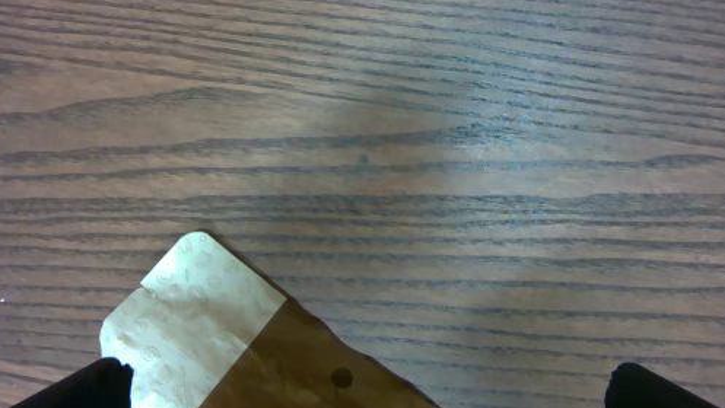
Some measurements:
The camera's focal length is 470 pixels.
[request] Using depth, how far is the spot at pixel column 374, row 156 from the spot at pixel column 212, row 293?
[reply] roughly 0.077 m
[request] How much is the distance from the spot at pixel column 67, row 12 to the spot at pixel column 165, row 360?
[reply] roughly 0.134 m
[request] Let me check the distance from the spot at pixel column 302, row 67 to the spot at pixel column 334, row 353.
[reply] roughly 0.105 m
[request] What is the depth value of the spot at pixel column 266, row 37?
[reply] roughly 0.173 m
